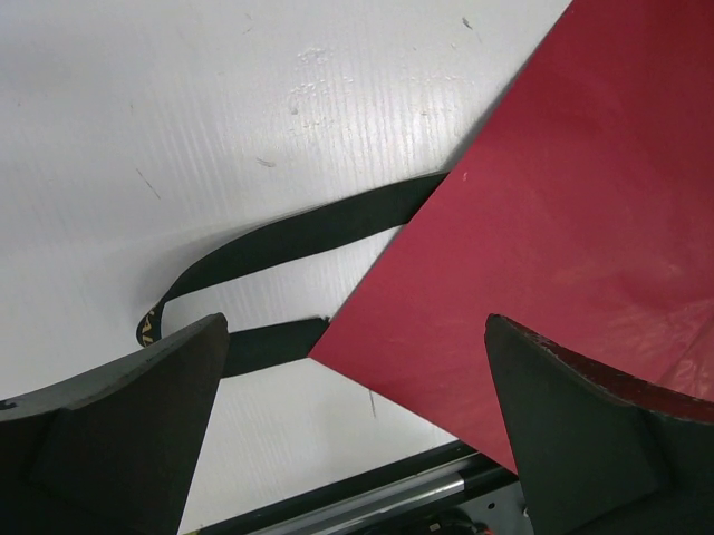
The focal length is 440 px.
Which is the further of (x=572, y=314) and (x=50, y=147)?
(x=572, y=314)

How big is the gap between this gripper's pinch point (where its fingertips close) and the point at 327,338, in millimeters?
117

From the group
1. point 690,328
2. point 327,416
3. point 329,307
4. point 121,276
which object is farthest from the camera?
point 690,328

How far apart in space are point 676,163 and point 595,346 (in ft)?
0.452

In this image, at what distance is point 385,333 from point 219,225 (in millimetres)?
118

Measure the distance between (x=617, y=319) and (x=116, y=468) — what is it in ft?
1.109

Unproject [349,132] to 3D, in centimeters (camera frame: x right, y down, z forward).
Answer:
(-0.4, -7.7, 23.2)

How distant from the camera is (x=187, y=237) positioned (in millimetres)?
226

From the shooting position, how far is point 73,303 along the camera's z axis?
0.220 m

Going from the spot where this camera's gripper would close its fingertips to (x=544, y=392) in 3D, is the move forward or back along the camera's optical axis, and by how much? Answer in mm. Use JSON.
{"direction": "back", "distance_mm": 48}

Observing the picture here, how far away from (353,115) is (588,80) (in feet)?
0.482

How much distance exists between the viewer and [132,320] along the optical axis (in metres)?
0.230

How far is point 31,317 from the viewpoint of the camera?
0.713 ft

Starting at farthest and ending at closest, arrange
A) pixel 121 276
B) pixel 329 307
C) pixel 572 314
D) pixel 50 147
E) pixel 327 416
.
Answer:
pixel 572 314, pixel 327 416, pixel 329 307, pixel 121 276, pixel 50 147

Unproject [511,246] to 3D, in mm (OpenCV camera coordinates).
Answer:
(98, -20, 280)

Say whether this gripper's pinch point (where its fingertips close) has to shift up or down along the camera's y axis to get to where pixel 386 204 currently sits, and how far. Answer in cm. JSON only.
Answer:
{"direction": "up", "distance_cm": 5.8}

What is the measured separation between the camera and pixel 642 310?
0.326 m

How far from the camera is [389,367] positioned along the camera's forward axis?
28.3cm

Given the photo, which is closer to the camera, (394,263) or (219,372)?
(219,372)

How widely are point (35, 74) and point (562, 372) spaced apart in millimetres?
234

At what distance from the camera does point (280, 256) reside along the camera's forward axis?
0.238 m

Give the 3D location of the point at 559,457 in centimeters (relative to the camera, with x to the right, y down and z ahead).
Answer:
(4.4, 3.9, 9.5)

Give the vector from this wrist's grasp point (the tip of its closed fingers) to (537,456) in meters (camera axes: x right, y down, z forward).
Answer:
(0.046, 0.027, -0.043)

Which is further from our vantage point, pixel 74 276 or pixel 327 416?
pixel 327 416

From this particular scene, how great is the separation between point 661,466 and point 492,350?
79 millimetres

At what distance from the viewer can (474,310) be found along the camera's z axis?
0.287 meters

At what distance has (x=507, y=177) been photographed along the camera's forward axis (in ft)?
0.865
